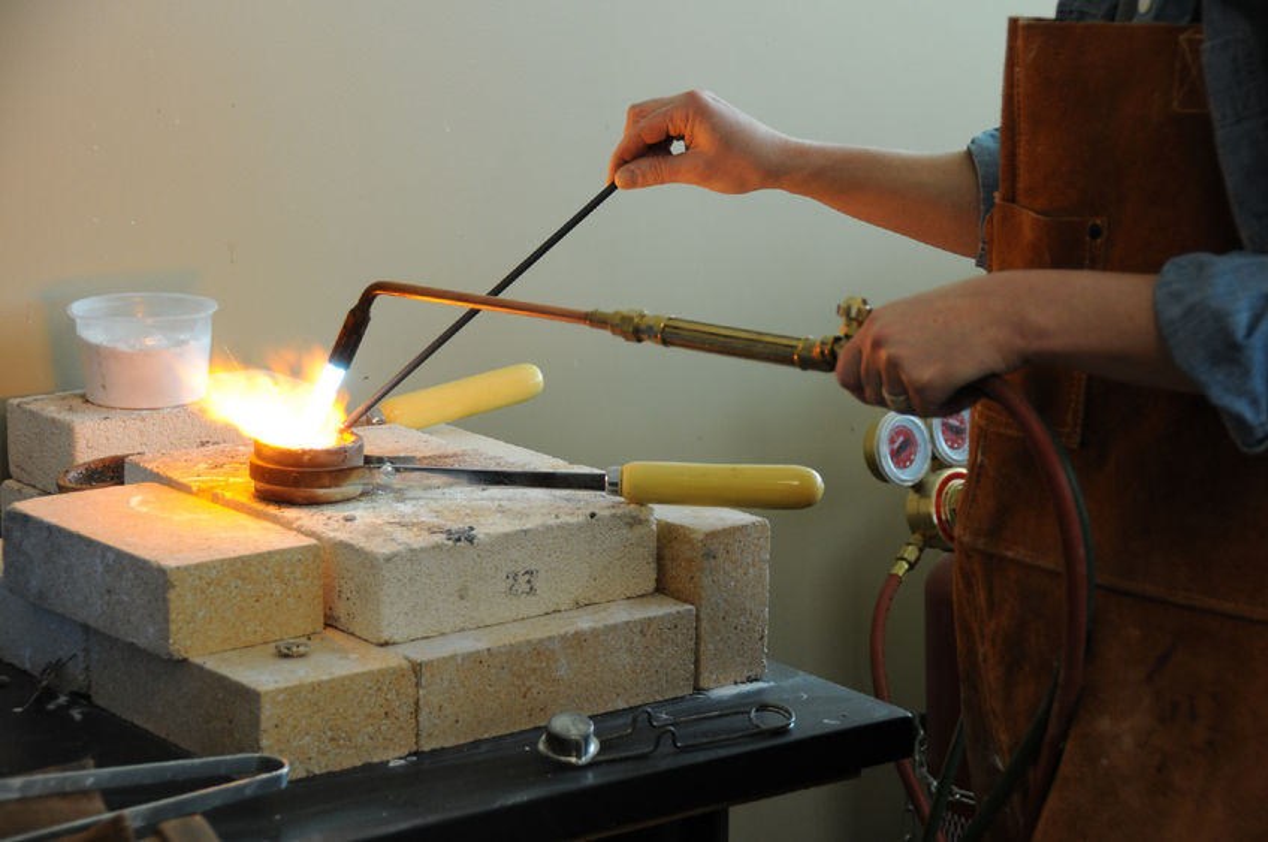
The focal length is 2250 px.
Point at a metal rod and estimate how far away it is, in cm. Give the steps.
Location: (476, 311)
Opposite edges: (344, 428), (613, 183)
Span in the image = √((613 − 344)² + (428 − 183)²) = 364 px
Physical span ≈ 24.8 cm
Distance = focal length × physical span ÷ span in the image = 2250 × 24.8 ÷ 364 = 153.3 cm
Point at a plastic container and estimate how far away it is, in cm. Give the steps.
Location: (144, 347)
Opposite edges: (79, 347), (210, 349)
Span in the image = √((210 − 79)² + (349 − 347)²) = 131 px
Physical span ≈ 9.6 cm
Distance = focal length × physical span ÷ span in the image = 2250 × 9.6 ÷ 131 = 164.9 cm
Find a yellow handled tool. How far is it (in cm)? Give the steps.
Location: (651, 483)
Opposite edges: (368, 470), (821, 488)
Span in the image = √((821 − 368)² + (488 − 470)²) = 453 px
Physical span ≈ 28.9 cm
Distance = focal length × physical span ÷ span in the image = 2250 × 28.9 ÷ 453 = 143.5 cm
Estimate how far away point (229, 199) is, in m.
1.777
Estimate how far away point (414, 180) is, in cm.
187.4
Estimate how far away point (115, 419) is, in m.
1.624
